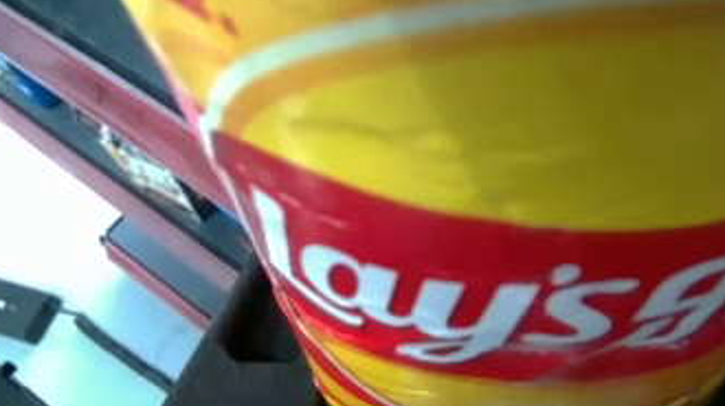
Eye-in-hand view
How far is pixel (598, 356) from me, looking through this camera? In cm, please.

6

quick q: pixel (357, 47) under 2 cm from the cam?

No

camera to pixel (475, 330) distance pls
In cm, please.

6

